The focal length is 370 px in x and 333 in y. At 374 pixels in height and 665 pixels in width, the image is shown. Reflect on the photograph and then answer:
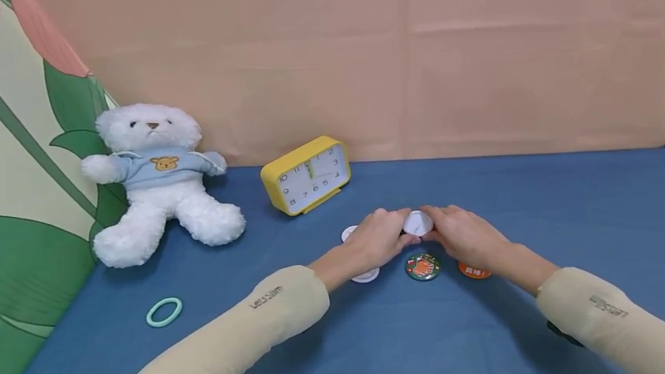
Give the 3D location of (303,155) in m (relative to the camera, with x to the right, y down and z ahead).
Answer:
(-0.045, -0.056, 0.603)

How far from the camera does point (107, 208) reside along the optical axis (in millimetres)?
635

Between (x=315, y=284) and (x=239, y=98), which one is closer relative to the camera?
(x=315, y=284)

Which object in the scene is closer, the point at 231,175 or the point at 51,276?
the point at 51,276

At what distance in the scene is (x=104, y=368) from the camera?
1.549 ft

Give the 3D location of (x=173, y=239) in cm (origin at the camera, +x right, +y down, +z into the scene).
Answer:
(-25.8, 9.6, 63.4)

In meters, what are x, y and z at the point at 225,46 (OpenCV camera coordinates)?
(-0.159, -0.234, 0.586)

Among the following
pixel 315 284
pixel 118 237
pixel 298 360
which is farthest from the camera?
pixel 118 237

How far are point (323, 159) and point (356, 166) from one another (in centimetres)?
10.9

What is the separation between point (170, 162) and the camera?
64.2 cm

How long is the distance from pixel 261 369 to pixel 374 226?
23.0 cm

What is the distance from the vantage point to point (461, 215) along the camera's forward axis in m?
0.48

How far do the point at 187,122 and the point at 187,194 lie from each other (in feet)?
0.47

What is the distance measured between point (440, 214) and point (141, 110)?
0.52 m

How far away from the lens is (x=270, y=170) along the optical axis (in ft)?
1.94

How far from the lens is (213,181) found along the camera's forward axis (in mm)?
762

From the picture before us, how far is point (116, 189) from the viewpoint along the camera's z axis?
645mm

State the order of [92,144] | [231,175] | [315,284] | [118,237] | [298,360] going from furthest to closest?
[231,175] > [92,144] > [118,237] > [298,360] > [315,284]

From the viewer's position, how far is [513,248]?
0.42 m

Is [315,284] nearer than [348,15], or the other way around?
[315,284]

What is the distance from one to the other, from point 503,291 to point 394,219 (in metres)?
0.18

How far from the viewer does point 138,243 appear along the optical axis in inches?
21.36

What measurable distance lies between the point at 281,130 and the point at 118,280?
37.6 centimetres
